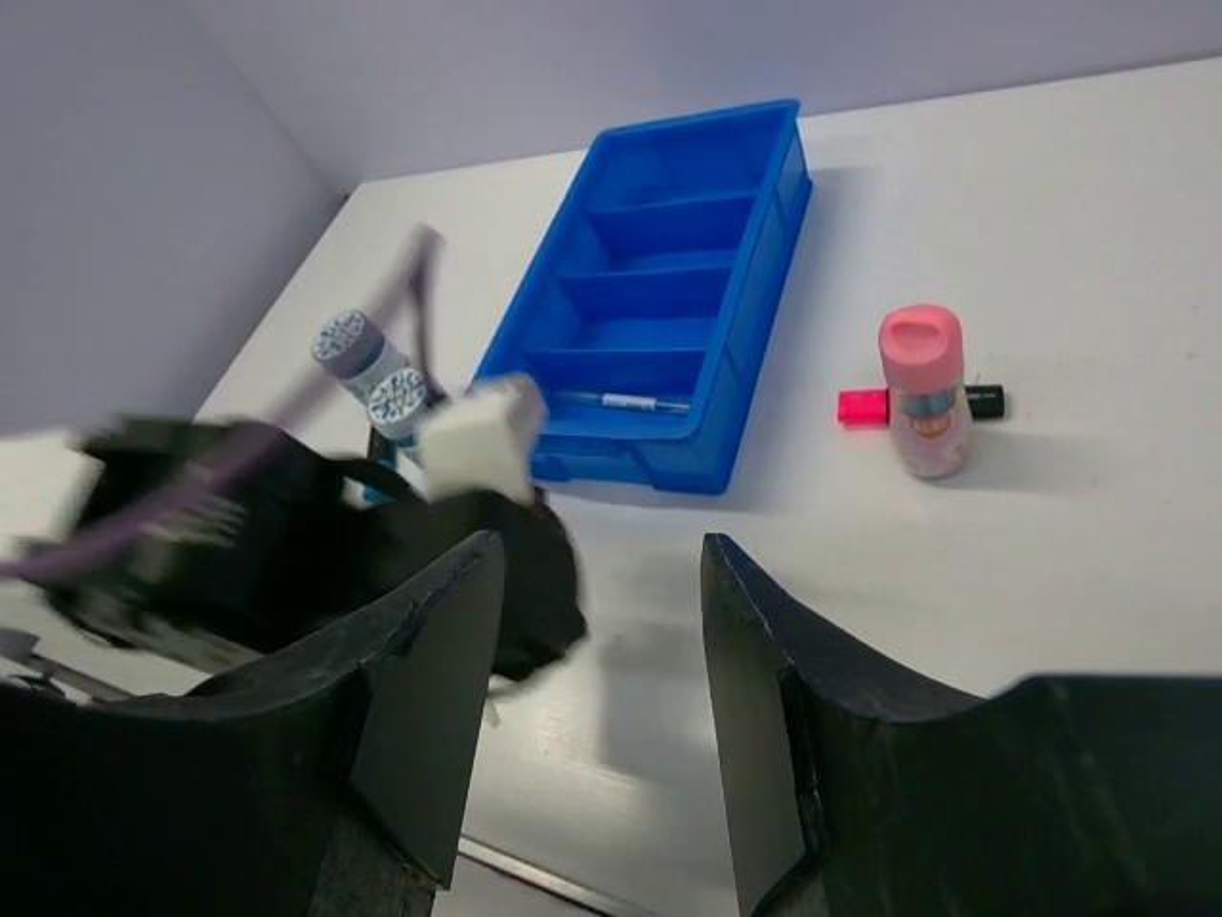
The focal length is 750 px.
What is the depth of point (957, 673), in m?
0.411
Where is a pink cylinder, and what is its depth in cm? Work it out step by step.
Position in the image: (919, 335)
Opposite edges: (890, 395), (962, 387)
Apparent size = √((962 - 890)² + (395 - 387)²) = 72 px
Physical size ≈ 3.8 cm
Distance from the camera = focal length × physical size / apparent size = 750 × 3.8 / 72 = 39.6 cm
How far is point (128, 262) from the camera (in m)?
0.844
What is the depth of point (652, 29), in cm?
72.5
